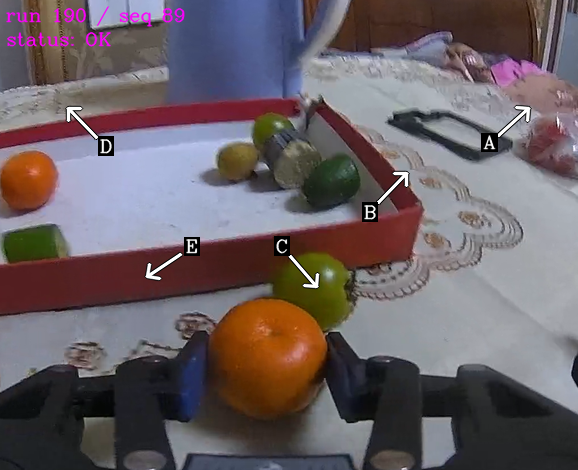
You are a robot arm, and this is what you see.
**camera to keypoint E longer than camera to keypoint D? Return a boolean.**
false

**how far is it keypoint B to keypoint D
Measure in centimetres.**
38.1

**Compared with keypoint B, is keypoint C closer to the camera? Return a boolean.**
true

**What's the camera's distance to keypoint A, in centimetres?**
59.2

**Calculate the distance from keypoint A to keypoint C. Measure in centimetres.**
61.1

